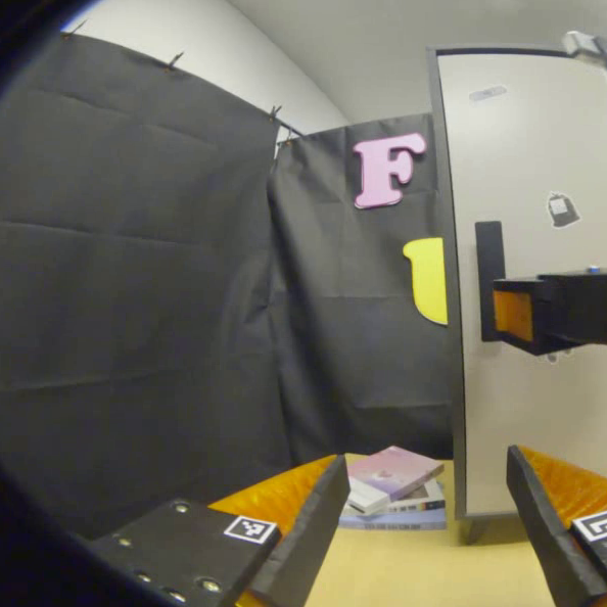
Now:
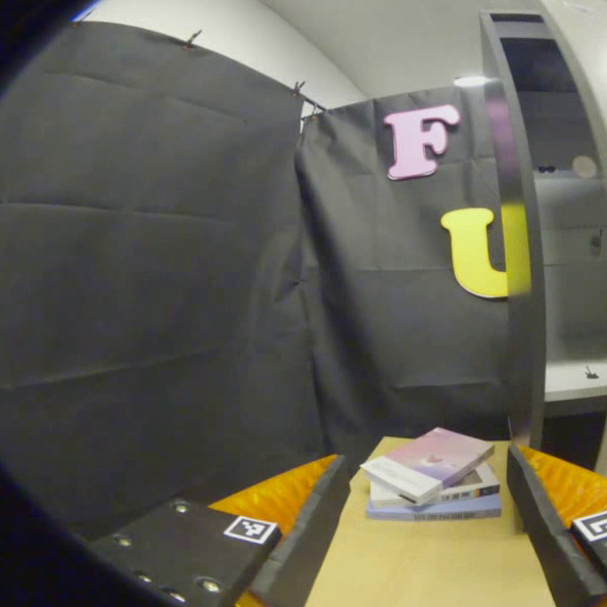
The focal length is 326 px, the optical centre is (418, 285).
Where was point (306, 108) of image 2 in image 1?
[281, 133]
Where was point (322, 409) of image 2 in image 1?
[289, 425]
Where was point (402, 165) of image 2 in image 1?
[368, 194]
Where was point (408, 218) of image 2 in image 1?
[372, 246]
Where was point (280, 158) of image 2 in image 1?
[253, 185]
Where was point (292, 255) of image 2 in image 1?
[262, 280]
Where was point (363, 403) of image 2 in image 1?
[327, 421]
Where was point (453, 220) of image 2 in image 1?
[414, 249]
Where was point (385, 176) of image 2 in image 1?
[352, 204]
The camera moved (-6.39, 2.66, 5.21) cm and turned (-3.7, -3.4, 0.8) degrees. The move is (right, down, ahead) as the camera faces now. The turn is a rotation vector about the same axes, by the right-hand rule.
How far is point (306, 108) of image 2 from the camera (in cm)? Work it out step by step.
In image 1: (281, 133)
Lens distortion: too large to triangulate
Depth by eye: about 115.1 cm
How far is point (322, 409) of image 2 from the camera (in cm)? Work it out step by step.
In image 1: (289, 425)
Lens distortion: too large to triangulate
Depth by eye: about 101.1 cm
